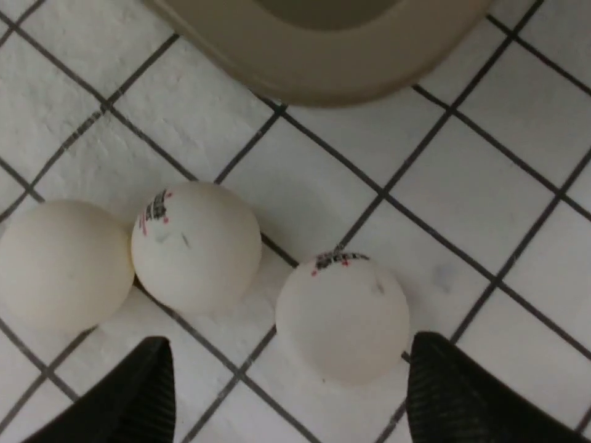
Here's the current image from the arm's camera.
<question>depth of the spot at 45,172</question>
<answer>19.4 cm.</answer>
<question>How far is the spot at 207,90 from me, looking through this camera?</question>
<answer>20.4 cm.</answer>
<question>Please determine how far apart the spot at 309,238 and the spot at 510,408 are.</question>
<answer>11.4 cm.</answer>
<question>At what distance from the camera does the spot at 309,238 appear?</question>
<answer>19.4 cm.</answer>
<question>Estimate the distance between the camera and the spot at 262,184.</question>
<answer>19.7 cm.</answer>
<question>What is the true 3D distance from the spot at 207,90 to the spot at 45,172?</question>
<answer>6.5 cm.</answer>
